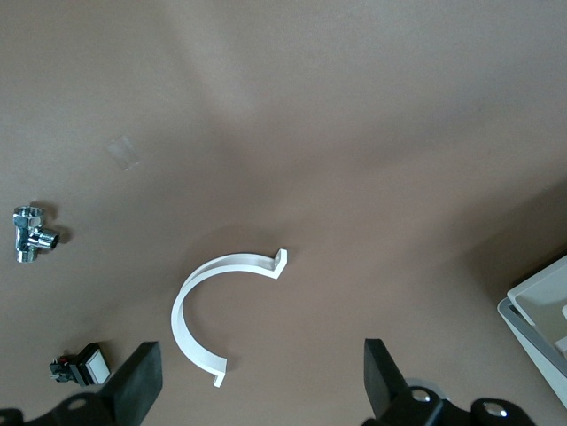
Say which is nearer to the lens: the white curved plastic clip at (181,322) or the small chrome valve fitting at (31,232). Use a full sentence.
Checking the white curved plastic clip at (181,322) against the small chrome valve fitting at (31,232), the one with less depth is the small chrome valve fitting.
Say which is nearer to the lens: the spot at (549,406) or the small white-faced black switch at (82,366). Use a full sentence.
Checking the spot at (549,406) against the small white-faced black switch at (82,366), the one with less depth is the small white-faced black switch at (82,366).
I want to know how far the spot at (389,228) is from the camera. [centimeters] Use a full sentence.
The spot at (389,228) appears at a camera distance of 38.1 centimeters.
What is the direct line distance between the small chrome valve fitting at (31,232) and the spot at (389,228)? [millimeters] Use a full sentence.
A straight line from the small chrome valve fitting at (31,232) to the spot at (389,228) would be 374 millimeters long.
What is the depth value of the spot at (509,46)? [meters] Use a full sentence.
Looking through the camera, the spot at (509,46) is about 0.319 meters away.
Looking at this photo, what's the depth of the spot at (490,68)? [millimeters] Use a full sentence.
The spot at (490,68) appears at a camera distance of 325 millimeters.
